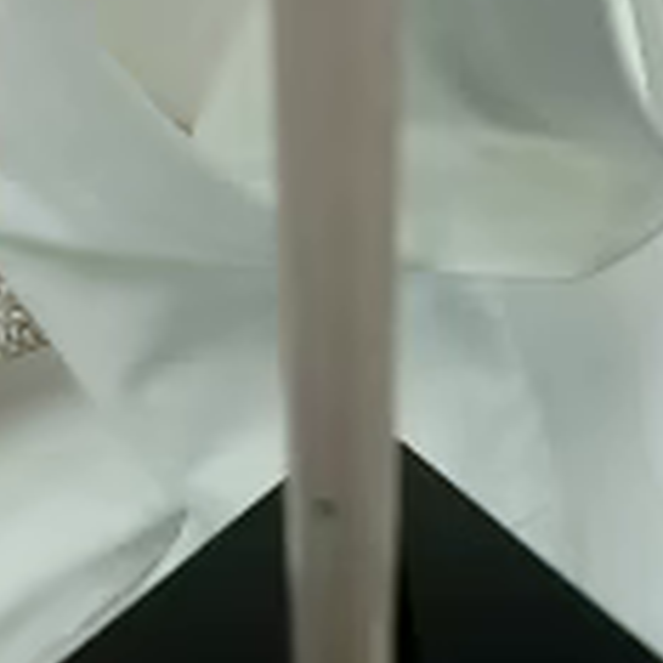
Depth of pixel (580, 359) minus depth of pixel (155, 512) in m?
by 0.047 metres
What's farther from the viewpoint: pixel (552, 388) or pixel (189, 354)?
Pixel (552, 388), by depth.
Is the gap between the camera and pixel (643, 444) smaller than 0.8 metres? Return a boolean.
true
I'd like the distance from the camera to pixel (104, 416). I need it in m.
I'd estimate 0.295 metres.
